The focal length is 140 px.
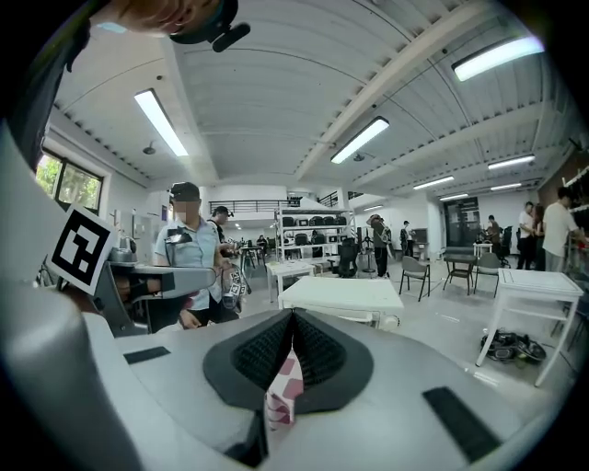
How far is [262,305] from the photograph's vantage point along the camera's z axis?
229.6cm

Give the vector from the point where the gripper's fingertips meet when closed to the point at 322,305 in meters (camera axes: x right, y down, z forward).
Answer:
(0.098, 0.170, 0.318)

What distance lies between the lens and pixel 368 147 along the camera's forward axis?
88.22 inches

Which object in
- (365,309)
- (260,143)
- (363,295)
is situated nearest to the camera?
(365,309)

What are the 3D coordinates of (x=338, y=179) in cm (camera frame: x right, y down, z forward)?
(127.9, -172.1, 381.1)

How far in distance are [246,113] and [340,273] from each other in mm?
3180

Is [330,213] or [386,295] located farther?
[330,213]

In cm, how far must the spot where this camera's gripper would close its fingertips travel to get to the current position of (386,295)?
46.7

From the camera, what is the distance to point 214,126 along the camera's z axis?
149.5cm

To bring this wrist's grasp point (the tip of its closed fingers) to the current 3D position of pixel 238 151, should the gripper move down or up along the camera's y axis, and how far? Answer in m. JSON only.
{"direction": "up", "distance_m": 1.650}

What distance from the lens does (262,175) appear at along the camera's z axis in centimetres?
314.0

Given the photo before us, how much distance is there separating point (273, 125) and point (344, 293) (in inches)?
89.63

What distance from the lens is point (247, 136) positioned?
72.82 inches

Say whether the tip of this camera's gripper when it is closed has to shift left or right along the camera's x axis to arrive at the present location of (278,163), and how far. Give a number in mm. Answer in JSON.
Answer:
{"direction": "left", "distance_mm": 352}

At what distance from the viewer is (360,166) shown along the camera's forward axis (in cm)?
305.8

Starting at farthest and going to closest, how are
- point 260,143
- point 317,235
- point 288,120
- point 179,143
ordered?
point 317,235 > point 260,143 > point 288,120 > point 179,143

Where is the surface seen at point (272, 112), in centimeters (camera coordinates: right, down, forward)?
(-29.0, -166.0, 145.0)

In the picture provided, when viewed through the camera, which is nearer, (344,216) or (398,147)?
(398,147)

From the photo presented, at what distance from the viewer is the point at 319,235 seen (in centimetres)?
313.9

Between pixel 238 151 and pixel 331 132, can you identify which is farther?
pixel 238 151

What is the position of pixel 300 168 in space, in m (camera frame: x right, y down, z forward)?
(0.130, -1.597, 2.990)

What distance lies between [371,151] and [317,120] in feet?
4.670

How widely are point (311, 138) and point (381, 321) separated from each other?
2.578 metres

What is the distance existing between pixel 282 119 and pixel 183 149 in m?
1.424

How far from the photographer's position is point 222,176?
2.818m

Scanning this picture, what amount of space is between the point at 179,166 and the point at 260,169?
1.802 metres

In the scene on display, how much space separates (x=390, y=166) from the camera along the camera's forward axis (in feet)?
8.955
